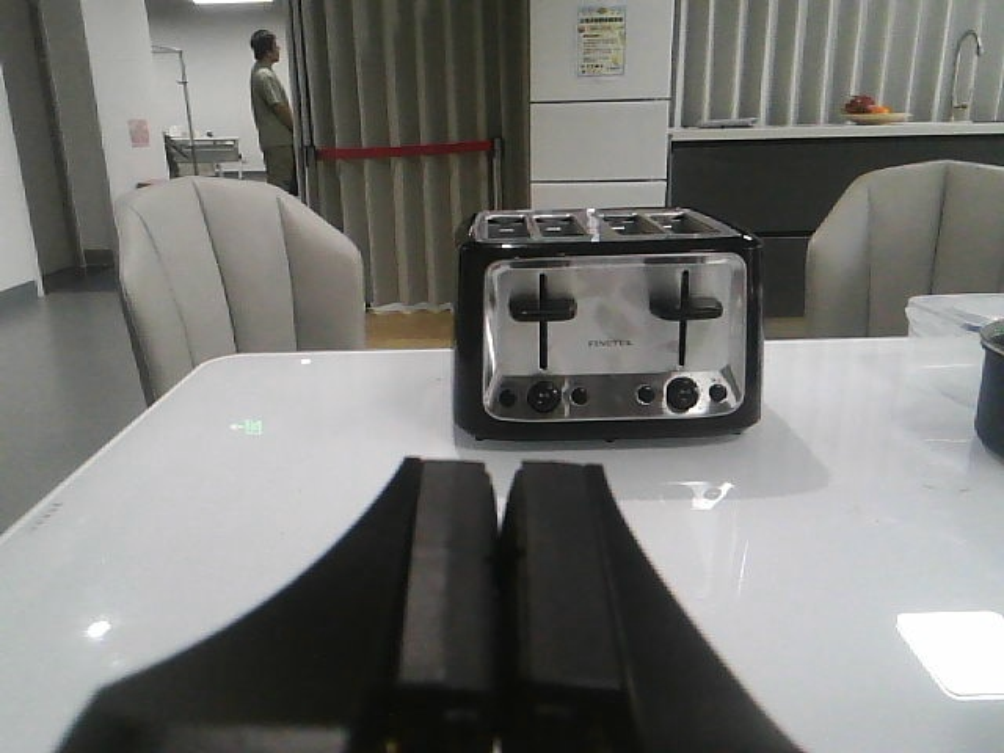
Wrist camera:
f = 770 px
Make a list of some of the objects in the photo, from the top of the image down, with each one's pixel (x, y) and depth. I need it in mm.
1. beige chair: [898, 234], 1638 mm
2. beige chair: [209, 267], 1559 mm
3. silver black toaster: [584, 323], 623 mm

